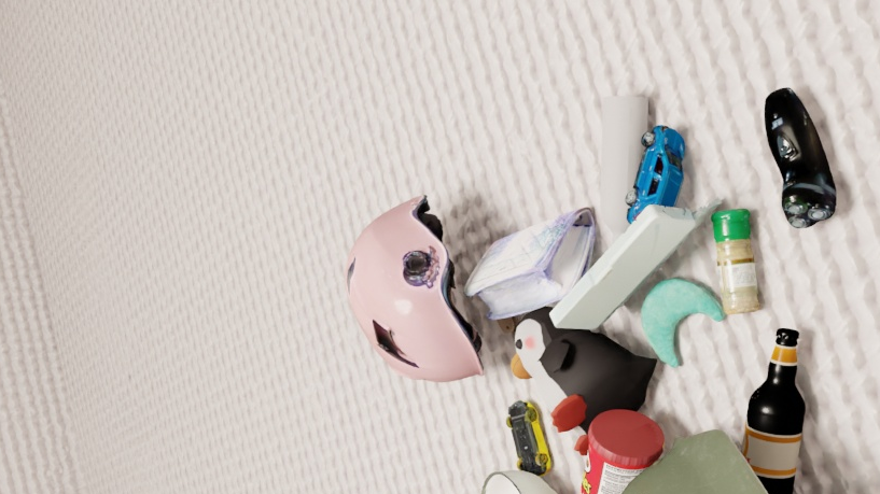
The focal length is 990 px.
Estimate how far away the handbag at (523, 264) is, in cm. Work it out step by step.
Edges: (465, 289), (595, 242)
Physical size ≈ 17.3 cm
Size in pixels = √((595 − 465)² + (289 − 242)²) = 138 px
Distance = focal length × physical size / size in pixels = 990 × 17.3 / 138 = 124.1 cm
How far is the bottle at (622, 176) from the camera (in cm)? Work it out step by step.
Edges: (621, 95), (614, 239)
Physical size ≈ 16.7 cm
Size in pixels = √((621 − 614)² + (239 − 95)²) = 144 px
Distance = focal length × physical size / size in pixels = 990 × 16.7 / 144 = 114.8 cm
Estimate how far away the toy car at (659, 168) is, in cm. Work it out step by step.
Edges: (658, 125), (631, 223)
Physical size ≈ 11.3 cm
Size in pixels = √((658 − 631)² + (223 − 125)²) = 102 px
Distance = focal length × physical size / size in pixels = 990 × 11.3 / 102 = 109.7 cm
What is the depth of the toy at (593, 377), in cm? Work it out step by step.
Edges: (513, 335), (646, 399)
Physical size ≈ 17.9 cm
Size in pixels = √((646 − 513)² + (399 − 335)²) = 148 px
Distance = focal length × physical size / size in pixels = 990 × 17.9 / 148 = 119.7 cm
